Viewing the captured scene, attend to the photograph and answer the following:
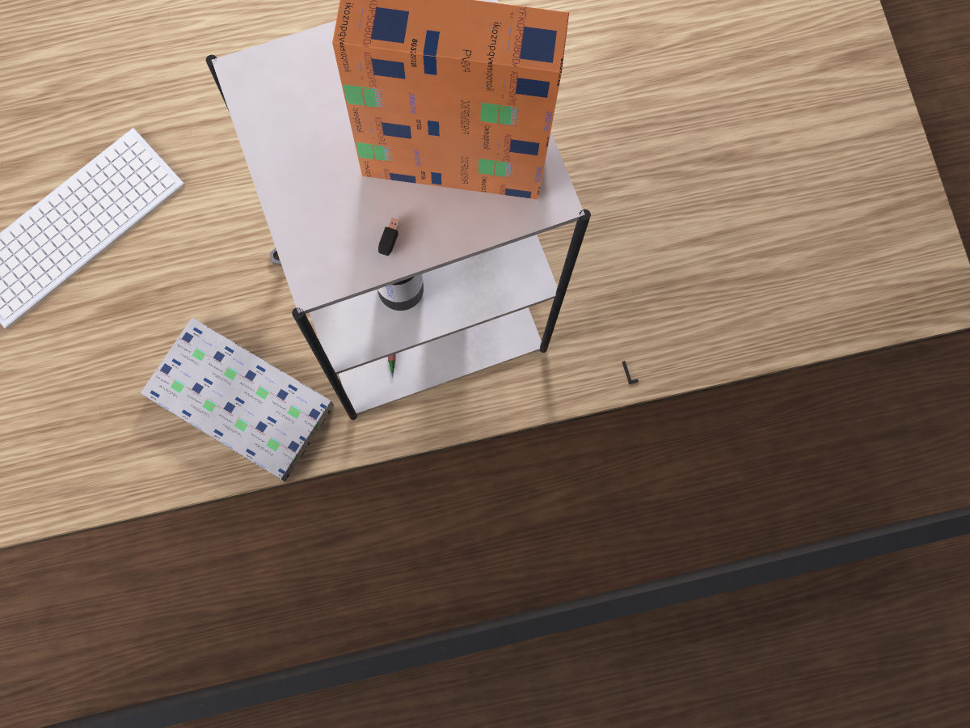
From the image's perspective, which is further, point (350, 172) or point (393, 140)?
point (350, 172)

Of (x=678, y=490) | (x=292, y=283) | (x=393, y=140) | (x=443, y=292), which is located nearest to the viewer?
(x=393, y=140)

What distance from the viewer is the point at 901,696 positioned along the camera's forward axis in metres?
2.233

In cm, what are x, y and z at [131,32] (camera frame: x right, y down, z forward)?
(-59.1, -55.4, 186.0)

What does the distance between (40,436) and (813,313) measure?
1.225 meters

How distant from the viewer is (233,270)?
1.773 m

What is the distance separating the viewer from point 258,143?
1178 millimetres

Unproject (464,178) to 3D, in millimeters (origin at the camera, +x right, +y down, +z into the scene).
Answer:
(-21, -190, 1140)

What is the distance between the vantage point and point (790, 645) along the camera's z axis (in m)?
2.250

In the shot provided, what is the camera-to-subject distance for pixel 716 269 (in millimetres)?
1791

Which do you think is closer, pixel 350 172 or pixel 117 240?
pixel 350 172

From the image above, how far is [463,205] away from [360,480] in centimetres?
123.0

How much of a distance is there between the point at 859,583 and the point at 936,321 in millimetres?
722

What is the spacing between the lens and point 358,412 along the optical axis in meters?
1.716

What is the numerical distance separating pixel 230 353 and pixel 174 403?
11.2 cm

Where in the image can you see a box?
(238, 399)

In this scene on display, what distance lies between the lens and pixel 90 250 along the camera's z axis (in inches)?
69.21

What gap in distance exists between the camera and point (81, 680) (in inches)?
86.83

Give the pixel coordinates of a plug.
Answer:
(389, 238)
